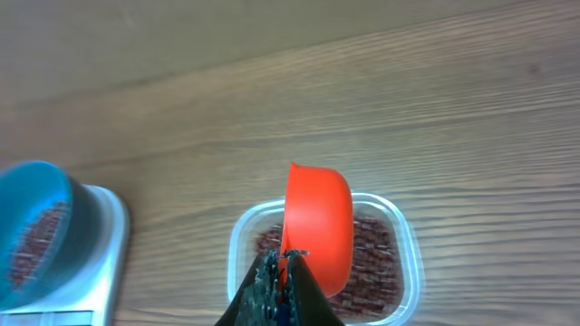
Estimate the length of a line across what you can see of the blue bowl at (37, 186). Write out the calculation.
Actual size ~ 14.6 cm
Edge pixels: (49, 163), (49, 292)
Size in pixels = 292 - 163 = 129 px
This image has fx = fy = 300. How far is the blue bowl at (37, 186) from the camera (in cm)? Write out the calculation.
Depth = focal length * actual size / size in pixels = 300 * 14.6 / 129 = 34.0 cm
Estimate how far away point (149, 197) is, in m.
0.41
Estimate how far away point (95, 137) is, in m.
0.50
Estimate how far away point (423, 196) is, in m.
0.32
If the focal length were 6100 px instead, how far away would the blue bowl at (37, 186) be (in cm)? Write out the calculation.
Depth = focal length * actual size / size in pixels = 6100 * 14.6 / 129 = 690.4 cm
